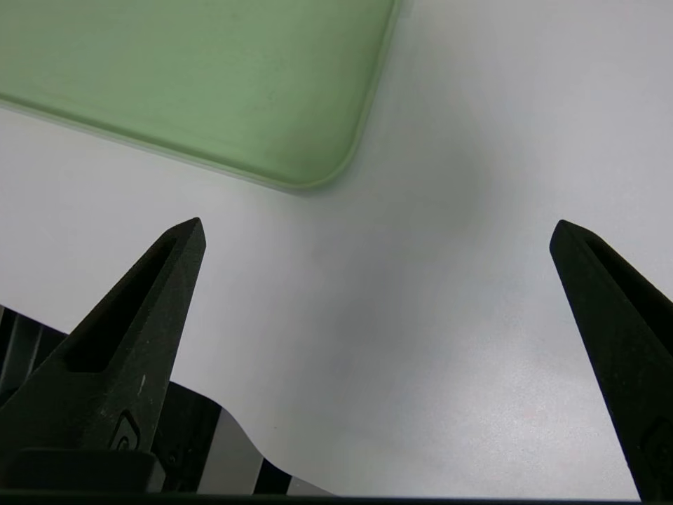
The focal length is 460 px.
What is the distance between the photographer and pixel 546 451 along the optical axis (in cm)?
24.0

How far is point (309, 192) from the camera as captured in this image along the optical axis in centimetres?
27.1

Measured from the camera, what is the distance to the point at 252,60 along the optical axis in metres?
0.277

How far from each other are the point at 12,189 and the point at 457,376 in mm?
332

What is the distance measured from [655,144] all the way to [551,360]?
0.121 m

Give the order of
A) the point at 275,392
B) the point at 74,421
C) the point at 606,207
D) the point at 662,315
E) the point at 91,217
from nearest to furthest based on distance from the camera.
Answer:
the point at 74,421
the point at 662,315
the point at 606,207
the point at 275,392
the point at 91,217

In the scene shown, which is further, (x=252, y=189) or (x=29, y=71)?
(x=29, y=71)

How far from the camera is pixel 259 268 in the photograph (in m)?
0.280

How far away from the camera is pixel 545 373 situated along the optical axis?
24.0 centimetres

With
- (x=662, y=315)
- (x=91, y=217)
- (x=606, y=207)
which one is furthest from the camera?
(x=91, y=217)

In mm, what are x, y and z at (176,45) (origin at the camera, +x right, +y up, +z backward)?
(-102, 133, -290)

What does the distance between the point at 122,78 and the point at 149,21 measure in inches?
1.62

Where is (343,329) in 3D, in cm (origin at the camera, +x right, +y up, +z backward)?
(0.4, -4.5, -26.7)

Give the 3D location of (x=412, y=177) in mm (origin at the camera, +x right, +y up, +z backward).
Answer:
(43, 42, -256)

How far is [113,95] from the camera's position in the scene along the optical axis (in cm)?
30.3

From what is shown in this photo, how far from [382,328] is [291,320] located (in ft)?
0.181

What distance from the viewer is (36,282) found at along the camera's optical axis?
324 mm

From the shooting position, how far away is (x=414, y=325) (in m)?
0.257

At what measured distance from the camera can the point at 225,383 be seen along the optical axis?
0.941ft

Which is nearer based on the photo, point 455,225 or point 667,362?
point 667,362

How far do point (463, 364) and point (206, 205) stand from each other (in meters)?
0.181

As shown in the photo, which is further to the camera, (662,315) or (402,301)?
(402,301)

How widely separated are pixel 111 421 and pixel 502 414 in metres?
0.224
